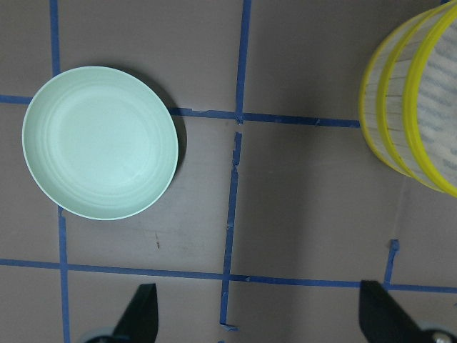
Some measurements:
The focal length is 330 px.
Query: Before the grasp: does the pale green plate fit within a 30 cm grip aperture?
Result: yes
